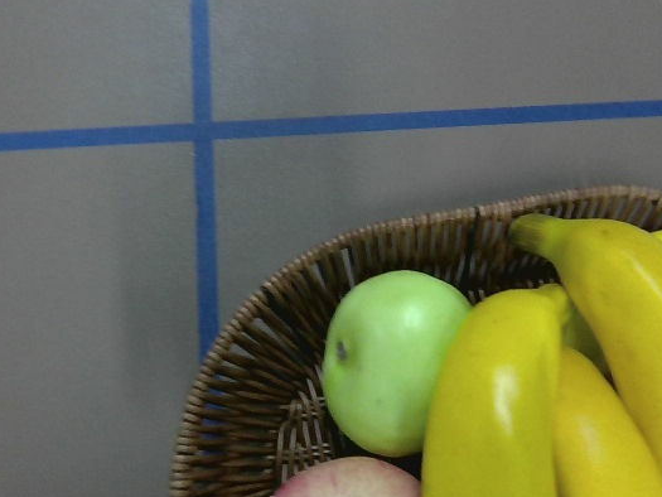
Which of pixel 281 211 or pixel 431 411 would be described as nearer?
pixel 431 411

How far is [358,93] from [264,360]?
15.5 cm

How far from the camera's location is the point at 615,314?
0.209m

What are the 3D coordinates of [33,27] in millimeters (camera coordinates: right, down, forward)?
(-159, -118, 309)

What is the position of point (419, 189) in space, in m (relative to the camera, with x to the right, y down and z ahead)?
(0.047, -0.031, 0.314)

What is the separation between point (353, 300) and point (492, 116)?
153mm

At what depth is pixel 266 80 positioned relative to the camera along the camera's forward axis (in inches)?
12.49

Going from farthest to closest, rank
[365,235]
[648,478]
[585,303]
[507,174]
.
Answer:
[507,174] > [365,235] > [585,303] > [648,478]

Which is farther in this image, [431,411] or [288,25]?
[288,25]

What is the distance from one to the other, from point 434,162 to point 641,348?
0.151 m

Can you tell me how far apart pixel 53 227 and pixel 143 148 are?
0.060 metres

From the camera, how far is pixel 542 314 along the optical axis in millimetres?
210

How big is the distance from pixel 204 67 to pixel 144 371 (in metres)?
0.163

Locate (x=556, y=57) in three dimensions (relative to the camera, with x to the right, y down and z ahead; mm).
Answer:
(129, -109, 341)

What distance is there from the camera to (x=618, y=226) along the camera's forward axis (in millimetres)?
225

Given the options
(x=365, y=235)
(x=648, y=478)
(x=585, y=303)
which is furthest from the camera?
(x=365, y=235)

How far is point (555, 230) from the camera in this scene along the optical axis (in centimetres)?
24.2

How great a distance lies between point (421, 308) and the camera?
0.226 m

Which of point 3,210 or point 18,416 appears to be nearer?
point 18,416

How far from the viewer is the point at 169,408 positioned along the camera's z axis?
0.274 meters

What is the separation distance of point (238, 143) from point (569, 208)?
0.549 ft

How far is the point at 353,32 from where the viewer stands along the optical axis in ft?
1.082

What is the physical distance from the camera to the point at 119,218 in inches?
11.48
